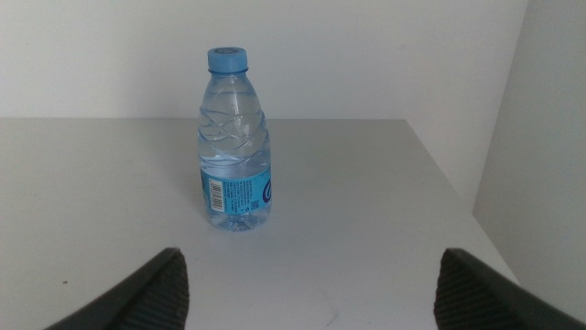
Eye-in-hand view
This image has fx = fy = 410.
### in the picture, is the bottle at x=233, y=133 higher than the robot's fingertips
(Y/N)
Y

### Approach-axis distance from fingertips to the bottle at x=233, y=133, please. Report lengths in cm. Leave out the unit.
23.9

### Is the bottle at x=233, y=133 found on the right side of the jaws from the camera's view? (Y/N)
N

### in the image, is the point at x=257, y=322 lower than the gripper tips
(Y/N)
Y

